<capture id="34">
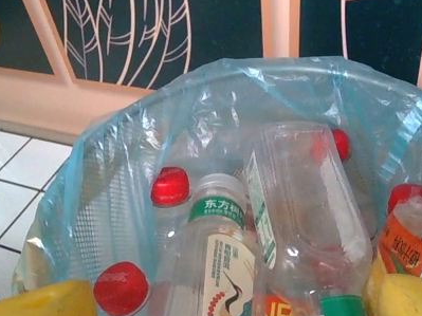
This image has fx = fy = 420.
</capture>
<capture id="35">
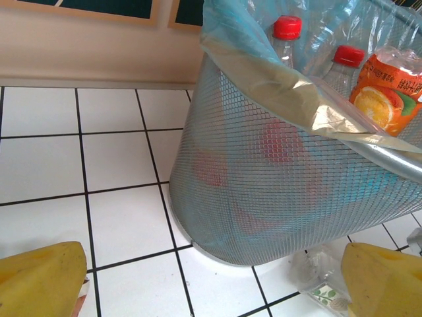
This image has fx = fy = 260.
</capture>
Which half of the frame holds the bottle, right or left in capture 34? right
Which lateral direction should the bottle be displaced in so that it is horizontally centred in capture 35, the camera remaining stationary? left
